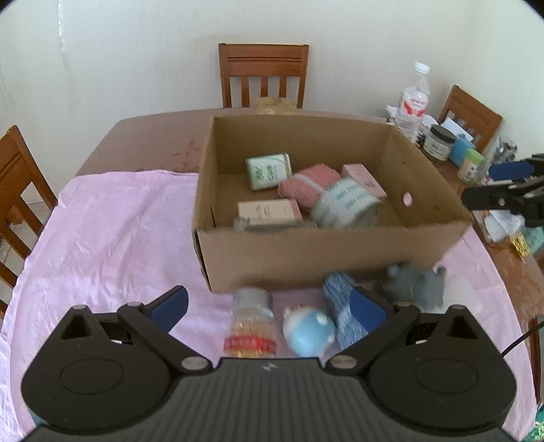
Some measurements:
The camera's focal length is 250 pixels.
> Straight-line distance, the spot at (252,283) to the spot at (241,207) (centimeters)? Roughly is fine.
11 centimeters
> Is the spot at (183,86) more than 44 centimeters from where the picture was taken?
yes
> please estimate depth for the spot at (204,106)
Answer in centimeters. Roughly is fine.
105 centimeters
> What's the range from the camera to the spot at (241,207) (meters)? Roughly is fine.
0.32 meters
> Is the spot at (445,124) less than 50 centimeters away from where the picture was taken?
no
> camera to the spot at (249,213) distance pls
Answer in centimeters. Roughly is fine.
31 centimeters
